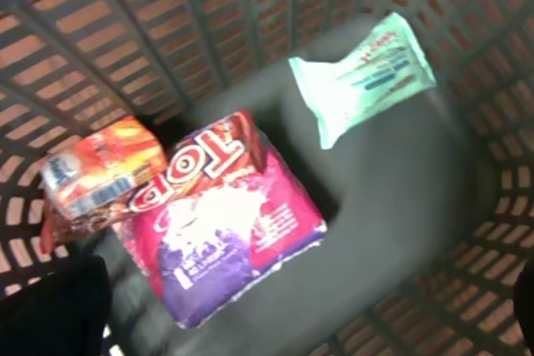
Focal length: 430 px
Input: Work out how far the mint wipes pack at column 352, row 88 is from the camera's viewpoint. Give it in cm. Tell me briefly.
Output: Maybe 36.8 cm.
Input: how far sideways is the orange snack pack at column 114, row 160 from the tool tip
Give it in cm. Tell me briefly.
Output: Around 13.3 cm to the left.
Input: For alignment with the mint wipes pack at column 352, row 88, would you move the gripper left or right? Tell me briefly.
Output: Right, no doubt.
